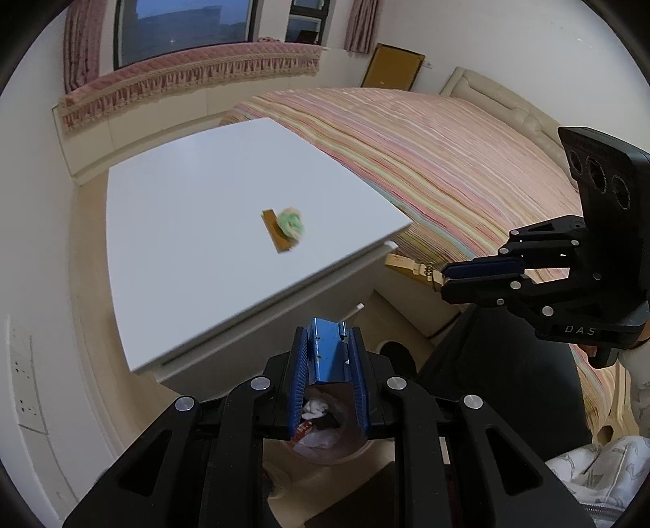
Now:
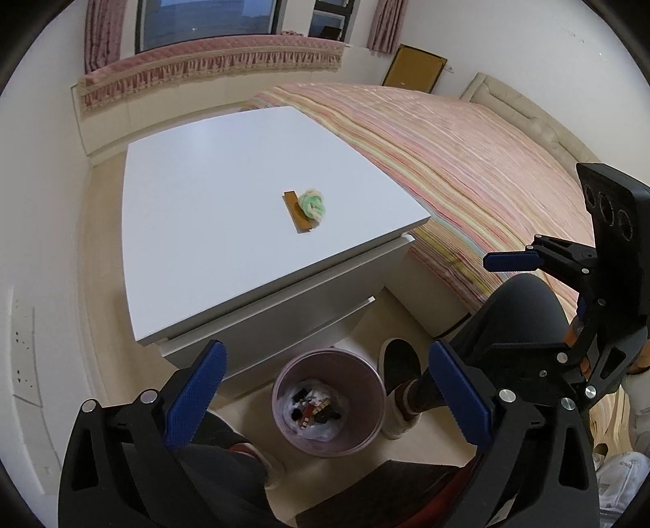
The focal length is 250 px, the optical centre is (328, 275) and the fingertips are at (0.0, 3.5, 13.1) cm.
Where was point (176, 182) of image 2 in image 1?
[158, 207]
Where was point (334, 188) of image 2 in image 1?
[314, 204]
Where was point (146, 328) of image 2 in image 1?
[141, 362]
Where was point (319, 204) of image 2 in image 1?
[297, 222]
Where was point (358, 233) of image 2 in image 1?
[340, 246]
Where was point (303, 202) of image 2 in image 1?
[281, 220]
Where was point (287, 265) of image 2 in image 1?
[270, 288]
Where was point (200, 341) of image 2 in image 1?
[193, 366]
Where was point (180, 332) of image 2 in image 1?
[172, 357]
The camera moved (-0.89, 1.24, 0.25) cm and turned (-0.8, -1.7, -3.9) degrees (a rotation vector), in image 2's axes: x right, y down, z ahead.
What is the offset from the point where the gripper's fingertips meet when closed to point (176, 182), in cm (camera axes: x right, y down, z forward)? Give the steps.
Match in image 1: (158, 207)
Lens distortion: too large to triangulate
Estimated depth ≈ 25.0 cm
Right of the camera ≈ -18.6 cm
Down from the camera ≈ -11.4 cm
From the fingertips = (right, down, depth) − fingertips = (-18.6, -11.4, 25.0) − (0.0, 3.5, 13.1) = (-18.6, -14.9, 11.9) cm
Would the fingertips close on that exact spot? no
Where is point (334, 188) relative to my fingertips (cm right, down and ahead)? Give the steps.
Match in image 1: (314, 204)
Lens distortion: too large to triangulate
Estimated depth ≈ 28.6 cm
Right of the camera ≈ 0.8 cm
Down from the camera ≈ -10.3 cm
From the fingertips = (right, down, depth) − fingertips = (0.8, -10.3, 28.6) − (0.0, 3.5, 13.1) = (0.8, -13.8, 15.5) cm
Would the fingertips close on that exact spot? no
